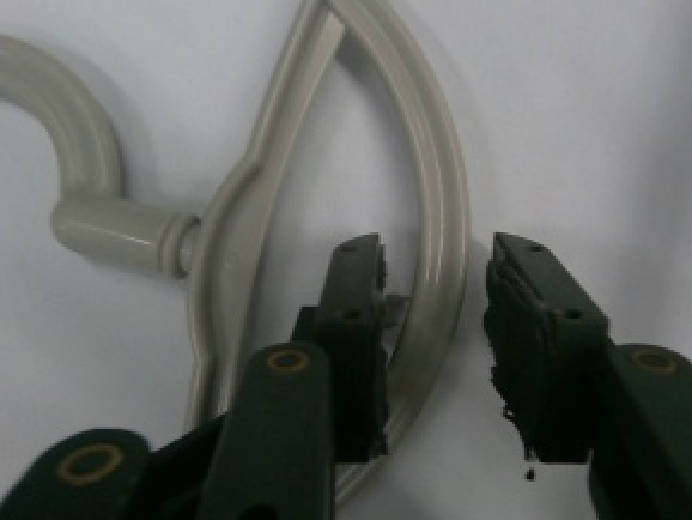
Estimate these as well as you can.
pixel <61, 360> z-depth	4.6 in
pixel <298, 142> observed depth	4.5 in
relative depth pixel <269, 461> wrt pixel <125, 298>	-2.4 in
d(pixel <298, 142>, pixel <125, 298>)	2.0 in
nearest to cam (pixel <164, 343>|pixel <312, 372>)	pixel <312, 372>
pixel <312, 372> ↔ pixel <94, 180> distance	2.7 in
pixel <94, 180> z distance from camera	4.3 in
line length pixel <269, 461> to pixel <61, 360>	3.2 in
